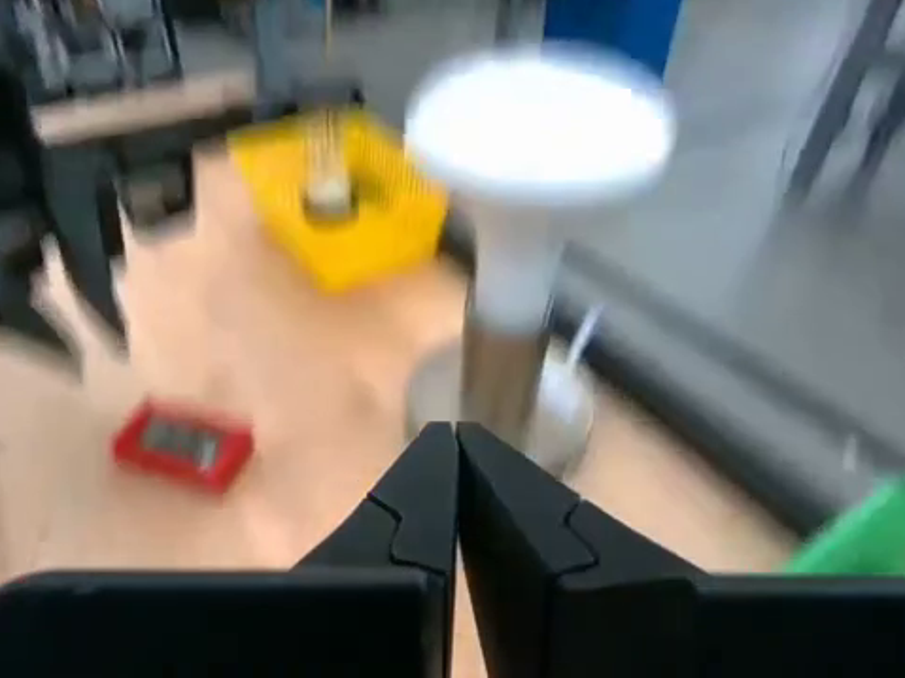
Relative to the red timer, is steering to the left a move away from or toward it?

toward

To tow the red timer closer to the centre of the photo, which side of it should the rope be tied to, right or left?

right

